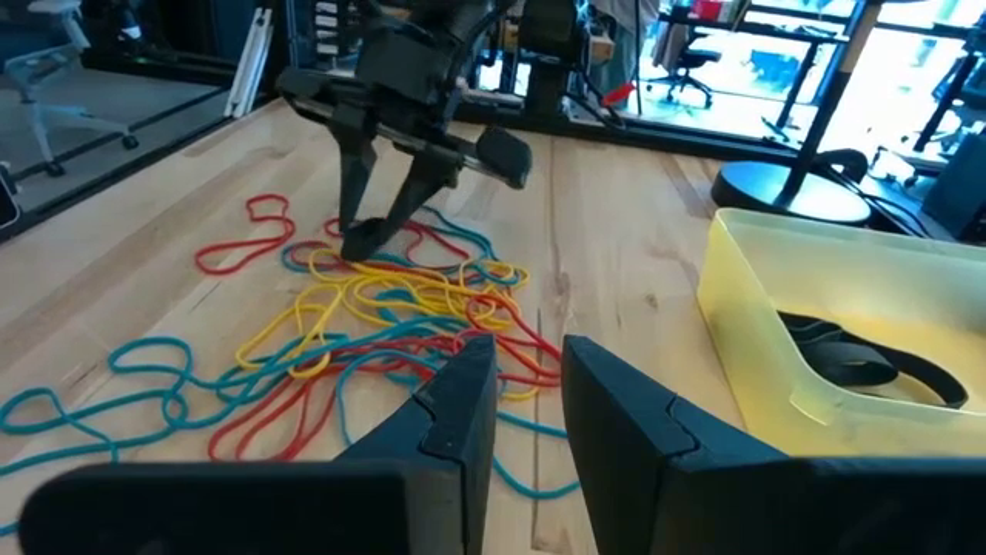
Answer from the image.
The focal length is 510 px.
1. If the end effector travels 10 cm straight along where it's pointed, does it stop short of the translucent yellow bin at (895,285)?
Yes
2. Operator question: is the translucent yellow bin to the gripper's left in this view?
No
